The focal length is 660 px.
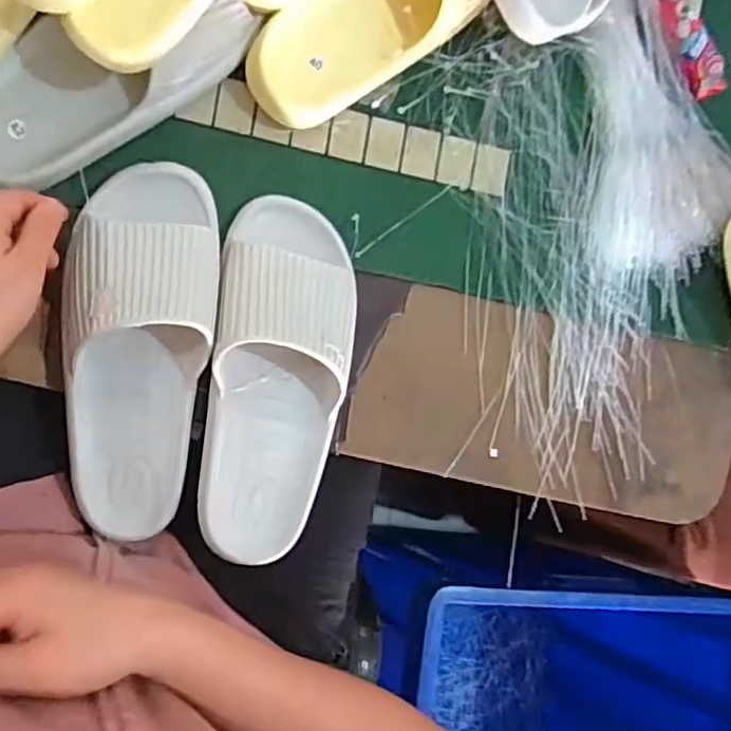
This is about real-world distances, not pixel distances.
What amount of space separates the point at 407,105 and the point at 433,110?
0.023 m

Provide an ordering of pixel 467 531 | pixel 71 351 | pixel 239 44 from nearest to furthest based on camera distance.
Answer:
1. pixel 71 351
2. pixel 239 44
3. pixel 467 531

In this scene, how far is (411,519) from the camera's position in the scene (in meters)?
1.119

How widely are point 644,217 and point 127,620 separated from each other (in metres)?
0.532

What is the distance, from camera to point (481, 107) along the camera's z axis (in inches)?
23.26

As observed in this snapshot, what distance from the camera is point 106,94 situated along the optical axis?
1.574 ft

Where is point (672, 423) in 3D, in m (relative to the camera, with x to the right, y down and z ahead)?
(0.258, 0.058, 0.646)

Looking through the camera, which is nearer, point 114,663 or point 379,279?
point 114,663

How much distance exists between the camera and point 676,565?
685 millimetres

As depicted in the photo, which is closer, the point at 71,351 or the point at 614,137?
the point at 71,351

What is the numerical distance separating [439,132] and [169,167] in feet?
0.738

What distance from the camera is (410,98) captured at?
22.40 inches

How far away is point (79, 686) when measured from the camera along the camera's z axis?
0.978ft

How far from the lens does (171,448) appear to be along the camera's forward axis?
47.2 cm

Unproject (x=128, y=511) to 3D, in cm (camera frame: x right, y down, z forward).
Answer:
(-18.1, 11.2, 46.7)

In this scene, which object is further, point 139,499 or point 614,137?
point 614,137

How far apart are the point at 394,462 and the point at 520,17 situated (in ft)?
1.122

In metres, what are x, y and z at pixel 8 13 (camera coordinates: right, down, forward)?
(-0.225, -0.218, 0.407)

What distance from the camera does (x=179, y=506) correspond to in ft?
1.597

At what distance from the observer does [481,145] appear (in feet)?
1.958

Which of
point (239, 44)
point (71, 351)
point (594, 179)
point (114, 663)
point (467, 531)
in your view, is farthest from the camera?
point (467, 531)

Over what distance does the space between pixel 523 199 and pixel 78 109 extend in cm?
35.9
